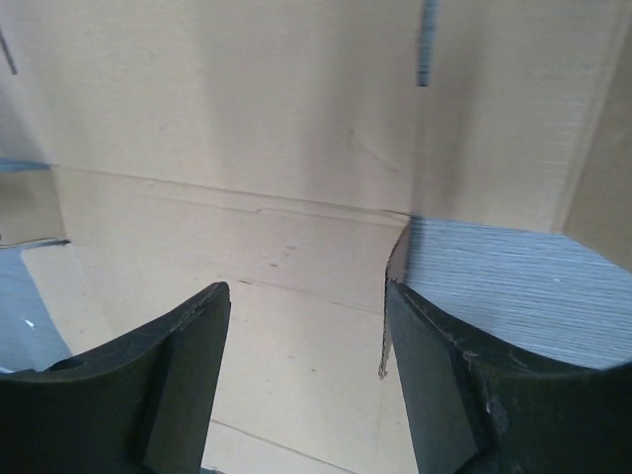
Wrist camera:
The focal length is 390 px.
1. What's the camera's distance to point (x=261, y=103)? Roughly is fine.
Around 19cm.
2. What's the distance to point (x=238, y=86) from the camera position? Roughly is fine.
Around 19cm.
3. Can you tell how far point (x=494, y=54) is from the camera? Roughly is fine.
Around 15cm.
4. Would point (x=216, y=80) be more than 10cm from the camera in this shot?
Yes.
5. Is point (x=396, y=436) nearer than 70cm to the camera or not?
Yes.
